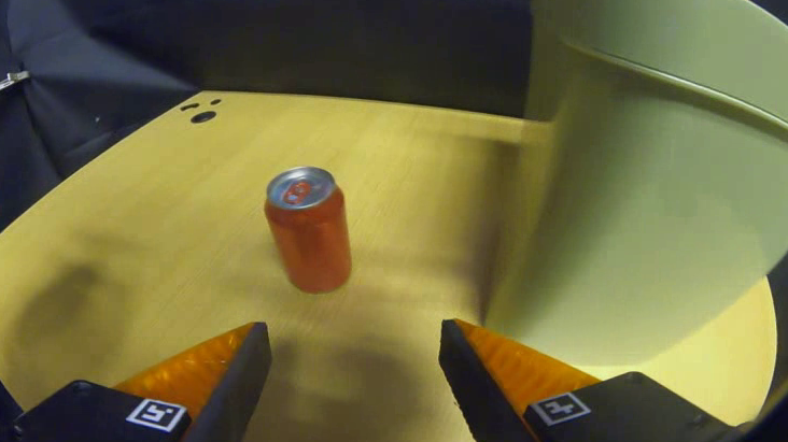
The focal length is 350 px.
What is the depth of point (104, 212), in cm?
42.0
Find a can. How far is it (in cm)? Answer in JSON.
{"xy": [303, 207], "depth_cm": 24.3}
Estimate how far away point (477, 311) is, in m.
0.27
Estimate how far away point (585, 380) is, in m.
0.07
